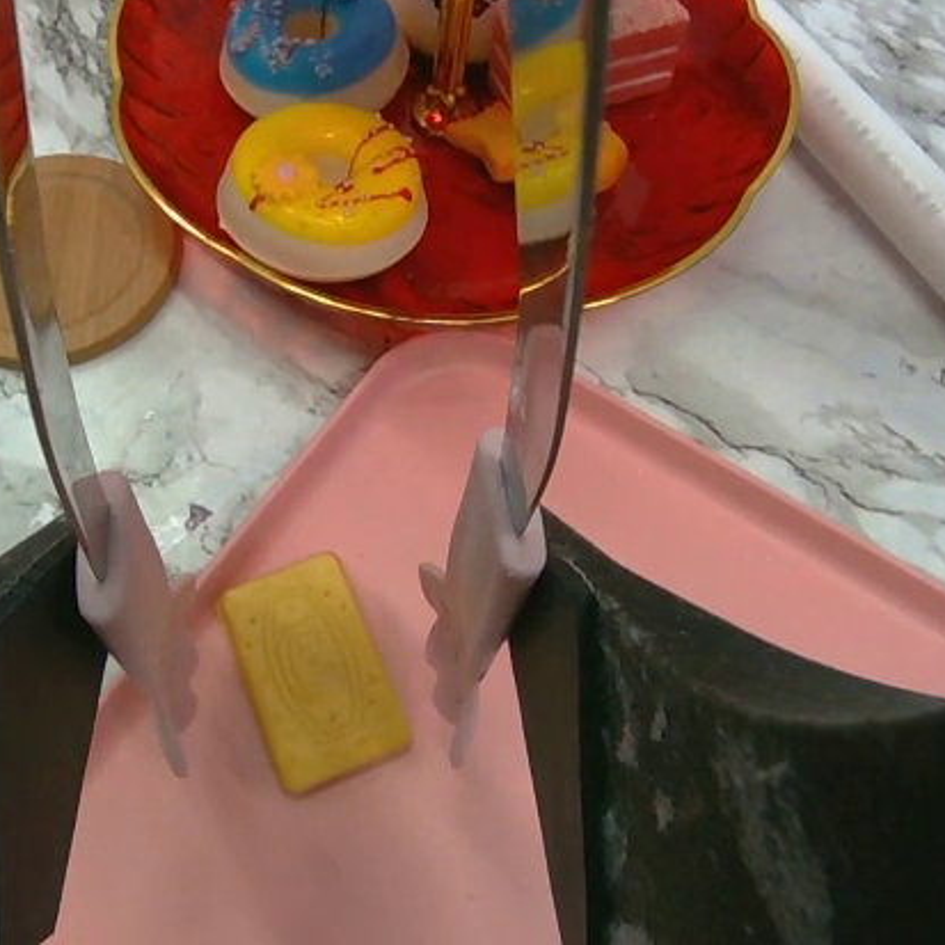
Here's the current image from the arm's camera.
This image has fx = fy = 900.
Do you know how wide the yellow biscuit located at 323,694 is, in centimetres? Approximately 3.5 cm
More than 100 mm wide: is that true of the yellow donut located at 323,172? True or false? False
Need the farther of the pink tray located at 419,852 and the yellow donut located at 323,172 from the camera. The yellow donut
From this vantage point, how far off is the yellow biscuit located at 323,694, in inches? Approximately 9.3 in
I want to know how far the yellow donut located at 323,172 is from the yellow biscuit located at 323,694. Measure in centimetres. Approximately 15.6 cm
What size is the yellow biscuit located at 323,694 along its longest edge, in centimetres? Approximately 5.5 cm
